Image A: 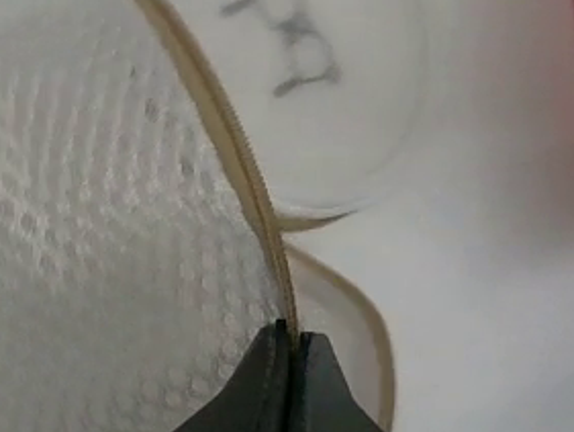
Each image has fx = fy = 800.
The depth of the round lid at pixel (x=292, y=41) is 33.9 cm.
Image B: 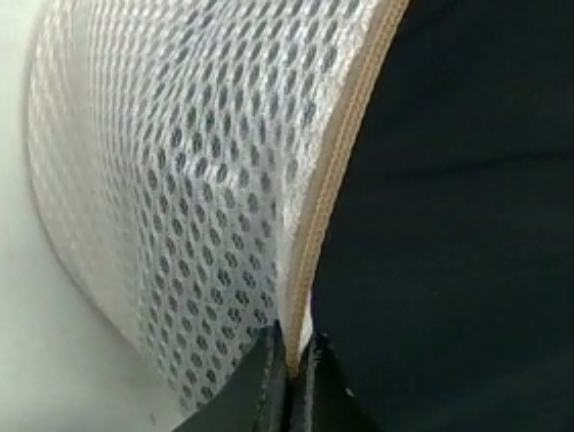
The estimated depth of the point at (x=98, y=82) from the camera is 18.2 cm.
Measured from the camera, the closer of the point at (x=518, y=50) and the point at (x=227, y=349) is the point at (x=227, y=349).
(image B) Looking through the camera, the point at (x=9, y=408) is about 23.5 cm away.
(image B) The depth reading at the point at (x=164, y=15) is 16.4 cm.
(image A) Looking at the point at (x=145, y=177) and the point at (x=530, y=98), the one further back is the point at (x=530, y=98).
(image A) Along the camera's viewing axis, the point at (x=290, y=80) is 33.7 cm out.
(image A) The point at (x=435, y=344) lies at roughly 36.6 cm from the camera.
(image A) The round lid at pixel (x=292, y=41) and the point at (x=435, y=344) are 15.1 cm apart.
